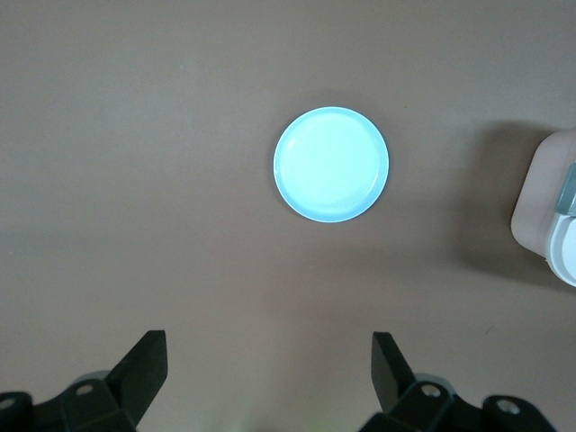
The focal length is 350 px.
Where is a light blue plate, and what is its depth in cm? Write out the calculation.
Position in the image: (330, 157)
Edge pixels: (274, 164), (388, 164)
Size in pixels = 388 - 274 = 114 px
Actual size ≈ 18.5 cm
Depth = focal length · actual size / size in pixels = 350 · 18.5 / 114 = 56.8 cm
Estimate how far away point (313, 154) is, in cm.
57.4
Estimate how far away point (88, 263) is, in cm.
63.5
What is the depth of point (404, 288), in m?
0.616
